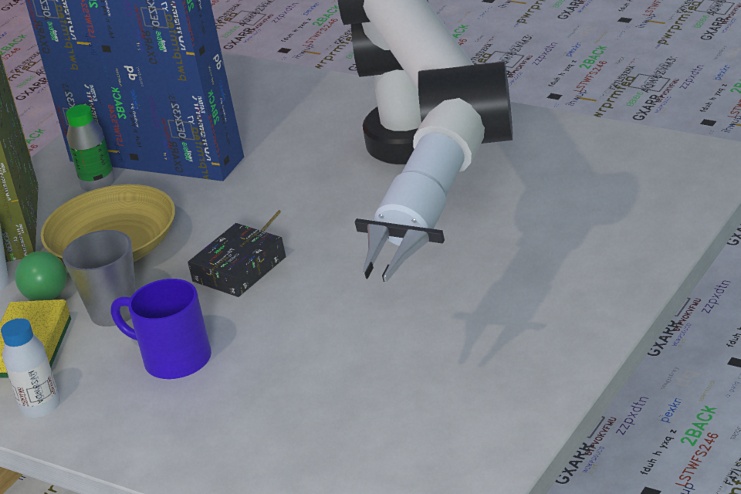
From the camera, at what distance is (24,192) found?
2.176m

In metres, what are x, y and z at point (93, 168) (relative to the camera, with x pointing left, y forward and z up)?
(0.332, 2.249, 0.094)

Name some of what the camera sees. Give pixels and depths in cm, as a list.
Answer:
- ball (41, 276): 204.9 cm
- mug (166, 327): 189.8 cm

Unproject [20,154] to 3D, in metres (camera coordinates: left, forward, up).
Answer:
(0.411, 2.202, 0.108)

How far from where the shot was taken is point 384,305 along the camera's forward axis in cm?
198.7

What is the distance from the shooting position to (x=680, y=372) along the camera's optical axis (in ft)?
9.809

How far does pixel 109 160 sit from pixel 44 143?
168.1cm

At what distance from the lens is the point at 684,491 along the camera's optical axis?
9.068 feet

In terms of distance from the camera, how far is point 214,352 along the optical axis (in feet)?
6.438

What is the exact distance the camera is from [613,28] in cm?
395.0

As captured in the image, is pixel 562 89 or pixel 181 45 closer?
pixel 181 45

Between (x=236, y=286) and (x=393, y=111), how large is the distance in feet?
1.025

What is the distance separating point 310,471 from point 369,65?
0.562 meters

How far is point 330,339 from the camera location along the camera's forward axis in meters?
1.951

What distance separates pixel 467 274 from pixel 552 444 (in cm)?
30.0

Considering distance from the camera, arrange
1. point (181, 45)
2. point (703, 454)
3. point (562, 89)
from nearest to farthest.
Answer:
point (181, 45) → point (703, 454) → point (562, 89)

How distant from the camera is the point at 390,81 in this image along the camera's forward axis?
2.172 metres
